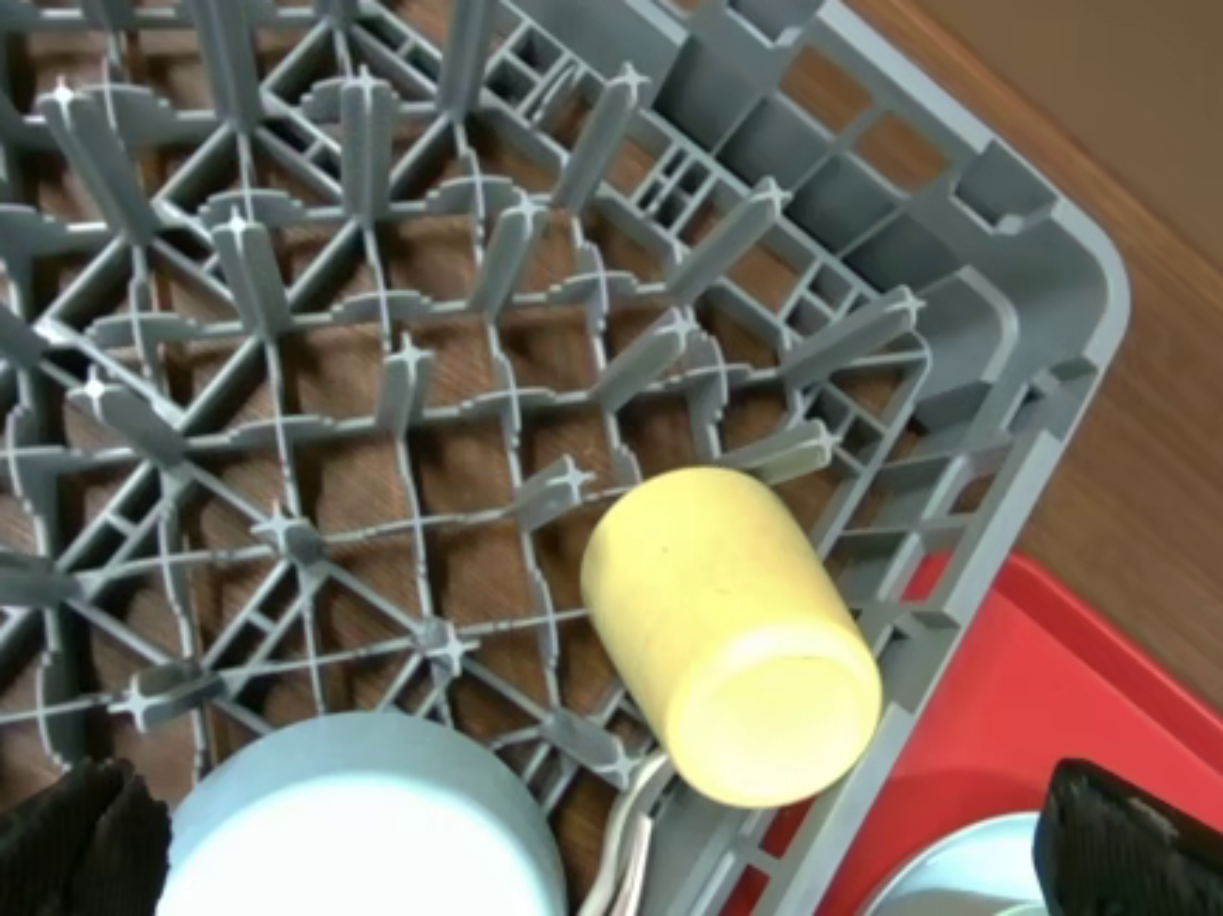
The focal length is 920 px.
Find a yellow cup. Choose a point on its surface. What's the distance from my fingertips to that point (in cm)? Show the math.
Where the fingertips would meet: at (594, 807), depth ≈ 9.5 cm
Yellow cup: at (722, 618), depth ≈ 22.8 cm
Forward = object depth - fingertip depth = 22.8 - 9.5 = 13.3 cm
Right of the fingertips ≈ 3.1 cm
Down from the fingertips ≈ 0.0 cm
Total distance = √(forward² + right² + down²) = √(13.3² + 3.1² + 0.0²) = 13.7 cm
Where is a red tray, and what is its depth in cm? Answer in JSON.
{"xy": [1055, 694], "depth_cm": 37.2}
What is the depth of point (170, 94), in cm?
32.1
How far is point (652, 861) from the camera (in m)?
0.289
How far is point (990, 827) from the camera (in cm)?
33.7
